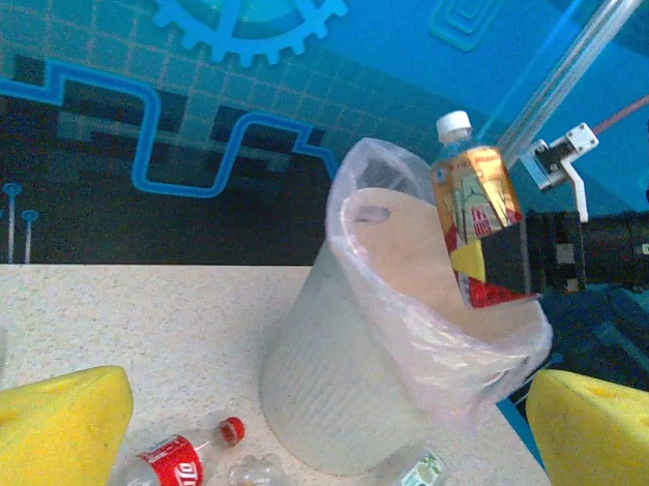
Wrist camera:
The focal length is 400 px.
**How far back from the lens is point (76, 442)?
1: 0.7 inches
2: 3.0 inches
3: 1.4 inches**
2

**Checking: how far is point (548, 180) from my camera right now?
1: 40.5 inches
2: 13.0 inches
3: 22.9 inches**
2

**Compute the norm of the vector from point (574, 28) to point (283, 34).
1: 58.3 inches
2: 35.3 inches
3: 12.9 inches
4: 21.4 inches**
4

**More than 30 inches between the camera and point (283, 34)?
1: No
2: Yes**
1

